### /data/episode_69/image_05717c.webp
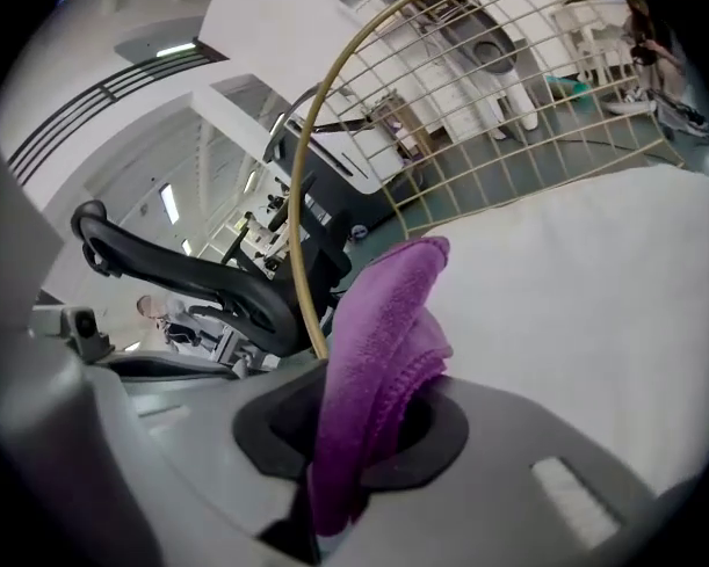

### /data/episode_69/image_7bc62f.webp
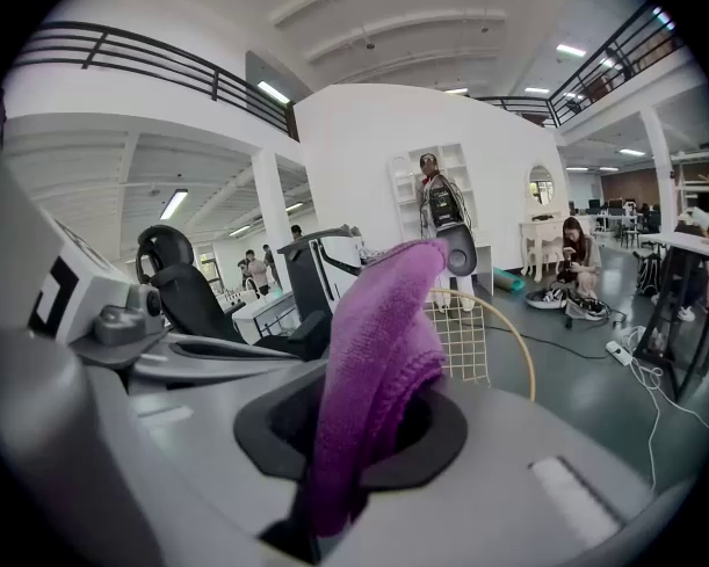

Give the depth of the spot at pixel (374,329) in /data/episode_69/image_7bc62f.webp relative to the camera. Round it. 0.06 m
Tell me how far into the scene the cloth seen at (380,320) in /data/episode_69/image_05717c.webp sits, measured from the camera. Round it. 0.07 m
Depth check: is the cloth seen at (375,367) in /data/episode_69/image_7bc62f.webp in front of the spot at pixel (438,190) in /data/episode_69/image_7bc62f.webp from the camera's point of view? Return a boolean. true
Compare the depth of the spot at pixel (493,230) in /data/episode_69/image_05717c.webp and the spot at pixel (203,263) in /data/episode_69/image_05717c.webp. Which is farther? the spot at pixel (203,263) in /data/episode_69/image_05717c.webp
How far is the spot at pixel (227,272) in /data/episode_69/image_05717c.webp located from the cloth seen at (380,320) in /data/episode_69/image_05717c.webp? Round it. 0.41 m
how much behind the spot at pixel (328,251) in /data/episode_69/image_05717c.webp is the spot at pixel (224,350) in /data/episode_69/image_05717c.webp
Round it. 0.61 m
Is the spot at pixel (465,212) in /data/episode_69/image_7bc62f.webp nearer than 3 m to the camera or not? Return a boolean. true
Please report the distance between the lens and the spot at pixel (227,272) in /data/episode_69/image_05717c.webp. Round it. 0.34 m
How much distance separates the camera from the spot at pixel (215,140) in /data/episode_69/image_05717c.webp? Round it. 1.87 m
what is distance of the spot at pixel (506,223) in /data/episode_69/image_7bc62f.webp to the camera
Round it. 1.76 m
